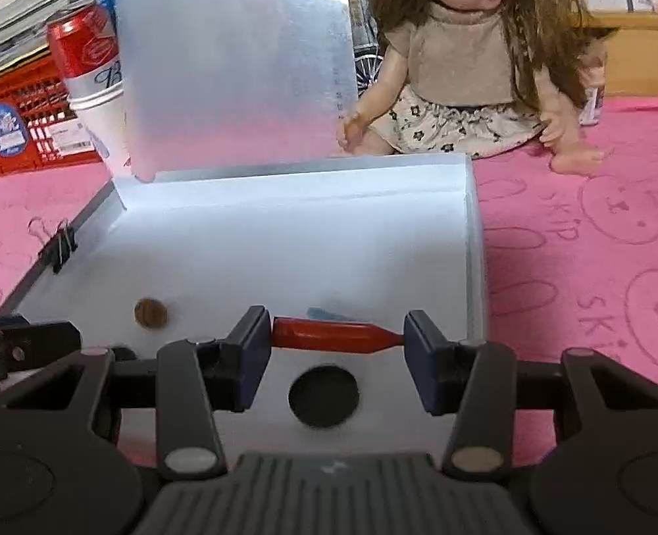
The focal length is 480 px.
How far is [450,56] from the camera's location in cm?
34.9

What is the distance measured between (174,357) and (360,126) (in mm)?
333

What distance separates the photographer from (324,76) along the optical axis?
398 millimetres

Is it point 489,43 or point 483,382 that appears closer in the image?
point 483,382

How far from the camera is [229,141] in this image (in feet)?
1.40

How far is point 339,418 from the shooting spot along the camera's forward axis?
22.2 cm

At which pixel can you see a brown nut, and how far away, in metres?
[151, 310], 0.288 metres

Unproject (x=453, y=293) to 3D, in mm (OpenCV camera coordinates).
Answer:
(70, 16, 270)

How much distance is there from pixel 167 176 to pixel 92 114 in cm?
12.5

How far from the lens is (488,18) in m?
0.32

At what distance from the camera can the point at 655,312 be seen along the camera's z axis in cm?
22.9

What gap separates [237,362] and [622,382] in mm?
75

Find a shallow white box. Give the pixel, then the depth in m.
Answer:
(474, 243), 0.267 m

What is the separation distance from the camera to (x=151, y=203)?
40.0cm

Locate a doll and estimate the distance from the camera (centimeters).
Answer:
(467, 46), 33.8 centimeters

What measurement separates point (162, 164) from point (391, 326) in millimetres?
287

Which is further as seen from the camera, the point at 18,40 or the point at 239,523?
the point at 18,40

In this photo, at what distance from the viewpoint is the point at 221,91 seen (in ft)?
1.37

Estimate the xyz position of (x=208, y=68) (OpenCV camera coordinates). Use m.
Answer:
(-0.111, -0.179, 0.412)

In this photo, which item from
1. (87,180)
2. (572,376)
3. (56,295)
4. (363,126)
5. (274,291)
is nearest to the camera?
(572,376)
